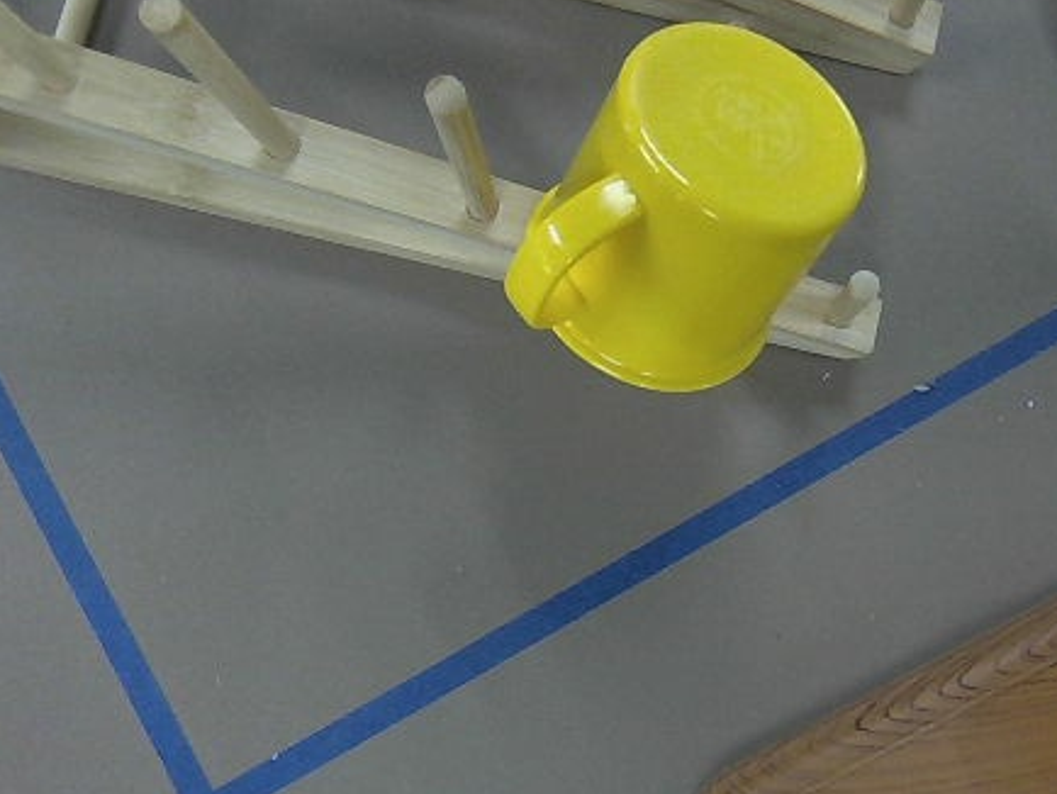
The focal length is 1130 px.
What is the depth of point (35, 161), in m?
0.36
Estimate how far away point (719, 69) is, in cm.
27.6
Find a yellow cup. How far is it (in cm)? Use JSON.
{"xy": [714, 174], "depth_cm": 26.1}
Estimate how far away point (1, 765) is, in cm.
35.1
